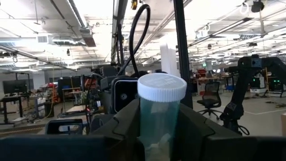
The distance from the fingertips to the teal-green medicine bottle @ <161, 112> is 2.7cm.
